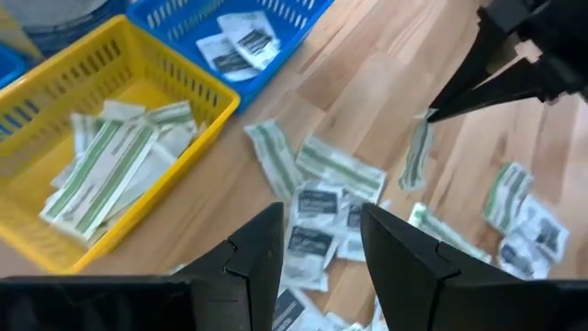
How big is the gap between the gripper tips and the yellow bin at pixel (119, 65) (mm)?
roughly 223 millimeters
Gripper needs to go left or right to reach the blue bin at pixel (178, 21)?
left
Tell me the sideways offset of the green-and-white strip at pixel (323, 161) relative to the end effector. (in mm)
right 15 millimeters
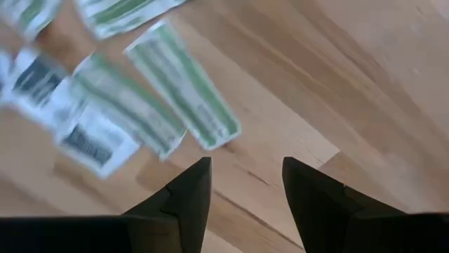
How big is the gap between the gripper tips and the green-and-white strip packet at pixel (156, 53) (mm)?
roughly 94 millimeters
